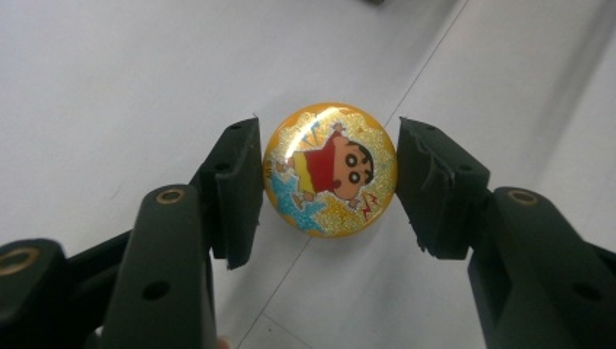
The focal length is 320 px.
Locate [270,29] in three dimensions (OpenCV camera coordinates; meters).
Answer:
(-0.017, -0.067, 0.146)

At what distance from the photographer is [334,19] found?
14.8cm

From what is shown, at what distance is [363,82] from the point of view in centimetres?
14.1

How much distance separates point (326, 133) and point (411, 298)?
0.251ft

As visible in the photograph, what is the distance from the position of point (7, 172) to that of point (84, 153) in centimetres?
3.1

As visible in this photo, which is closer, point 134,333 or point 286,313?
point 134,333

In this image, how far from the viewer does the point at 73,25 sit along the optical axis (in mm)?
144

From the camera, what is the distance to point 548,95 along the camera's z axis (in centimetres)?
14.3

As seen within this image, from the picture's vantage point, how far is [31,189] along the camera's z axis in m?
0.128

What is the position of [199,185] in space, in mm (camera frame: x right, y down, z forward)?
(-28, 3, 80)

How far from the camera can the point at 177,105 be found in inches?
5.39

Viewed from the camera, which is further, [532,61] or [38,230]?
[532,61]

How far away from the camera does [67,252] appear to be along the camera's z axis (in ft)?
0.403

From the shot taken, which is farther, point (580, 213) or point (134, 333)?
point (580, 213)

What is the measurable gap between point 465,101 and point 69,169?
17.3 cm

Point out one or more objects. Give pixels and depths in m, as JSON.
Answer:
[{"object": "glittery cartoon badge", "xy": [330, 170], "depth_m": 0.092}]

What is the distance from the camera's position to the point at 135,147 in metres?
0.133

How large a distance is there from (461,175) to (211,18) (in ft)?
0.429
